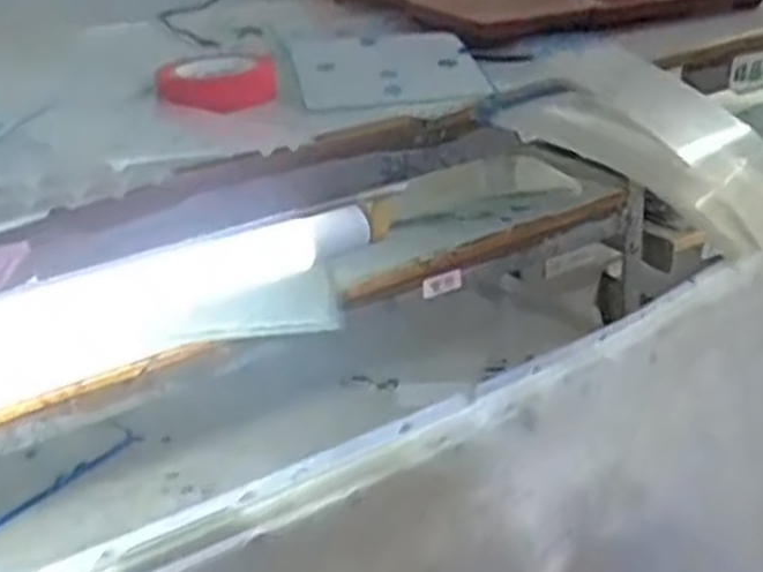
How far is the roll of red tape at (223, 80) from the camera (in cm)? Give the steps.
Opposite edges: (154, 83), (277, 83)
Physical size ≈ 6.9 cm
Size in pixels = 277 − 154 = 123 px
Focal length ≈ 900 px
Depth = focal length × physical size / size in pixels = 900 × 6.9 / 123 = 50.5 cm
